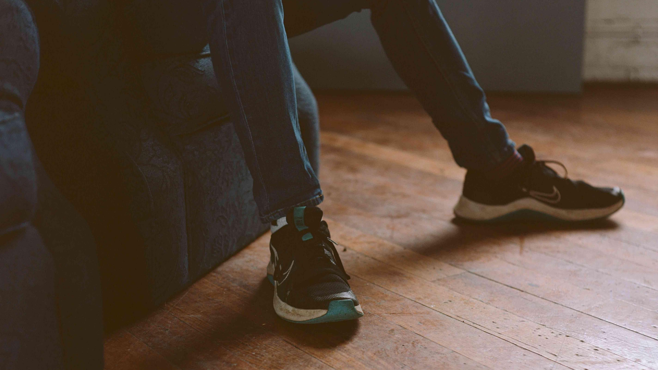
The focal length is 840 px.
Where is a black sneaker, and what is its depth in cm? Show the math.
Position in the image: (535, 193)
Endpoints: (462, 192), (623, 197)
Apparent span = sqrt((623 - 462)^2 + (197 - 192)^2) = 161 px
Physical span: about 30.2 cm
Depth = focal length * physical span / apparent span = 840 * 30.2 / 161 = 157.6 cm
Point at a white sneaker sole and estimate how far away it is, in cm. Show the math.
Position in the image: (528, 205)
Endpoints: (455, 209), (618, 210)
Apparent span = sqrt((618 - 455)^2 + (210 - 209)^2) = 163 px
Physical span: about 30.7 cm
Depth = focal length * physical span / apparent span = 840 * 30.7 / 163 = 158.2 cm
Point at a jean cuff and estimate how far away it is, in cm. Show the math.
Position in the image: (288, 209)
Endpoints: (260, 220), (324, 196)
Apparent span = sqrt((324 - 260)^2 + (220 - 196)^2) = 68 px
Physical span: about 9.9 cm
Depth = focal length * physical span / apparent span = 840 * 9.9 / 68 = 122.3 cm
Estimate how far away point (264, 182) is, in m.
1.214
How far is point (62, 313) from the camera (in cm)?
105.0
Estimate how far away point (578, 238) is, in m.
1.526
